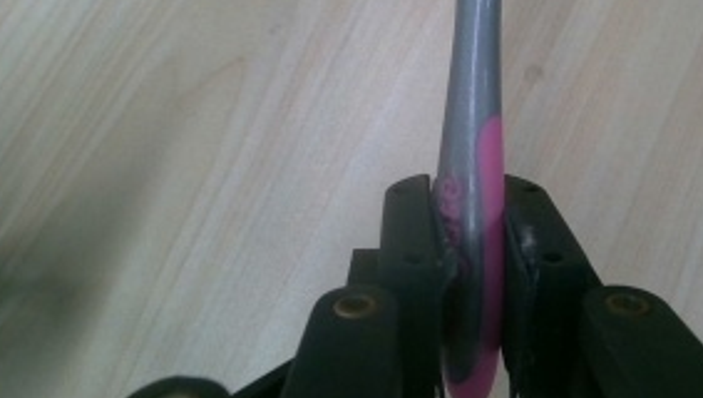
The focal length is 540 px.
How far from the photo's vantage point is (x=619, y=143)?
0.517 feet

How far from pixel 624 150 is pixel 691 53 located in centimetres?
3.9

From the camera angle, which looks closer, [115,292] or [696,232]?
[696,232]

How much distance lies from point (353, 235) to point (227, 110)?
58mm

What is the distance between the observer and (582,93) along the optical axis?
162 millimetres

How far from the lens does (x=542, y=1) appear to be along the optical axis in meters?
0.168

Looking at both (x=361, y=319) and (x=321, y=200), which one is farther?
(x=321, y=200)

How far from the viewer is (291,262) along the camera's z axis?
0.550 ft

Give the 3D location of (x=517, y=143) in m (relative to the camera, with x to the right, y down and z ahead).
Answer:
(0.052, -0.017, 0.162)

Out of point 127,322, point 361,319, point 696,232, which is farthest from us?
point 127,322

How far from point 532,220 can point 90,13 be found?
0.562ft

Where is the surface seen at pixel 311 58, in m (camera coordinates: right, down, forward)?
(-0.012, -0.046, 0.177)

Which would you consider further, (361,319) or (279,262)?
(279,262)

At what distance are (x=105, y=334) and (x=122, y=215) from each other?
3.6 cm

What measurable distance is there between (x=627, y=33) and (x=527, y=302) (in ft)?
0.417

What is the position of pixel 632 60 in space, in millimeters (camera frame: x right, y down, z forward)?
(89, -44, 161)

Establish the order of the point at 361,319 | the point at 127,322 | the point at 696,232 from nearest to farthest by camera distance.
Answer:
the point at 361,319 < the point at 696,232 < the point at 127,322

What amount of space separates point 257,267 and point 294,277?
0.012 meters

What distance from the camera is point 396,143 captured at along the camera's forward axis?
0.552 ft

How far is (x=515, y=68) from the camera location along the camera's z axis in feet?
0.545

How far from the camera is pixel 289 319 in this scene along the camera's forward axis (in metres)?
0.165

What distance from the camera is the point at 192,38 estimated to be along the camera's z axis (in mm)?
184

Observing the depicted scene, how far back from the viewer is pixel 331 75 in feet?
0.573
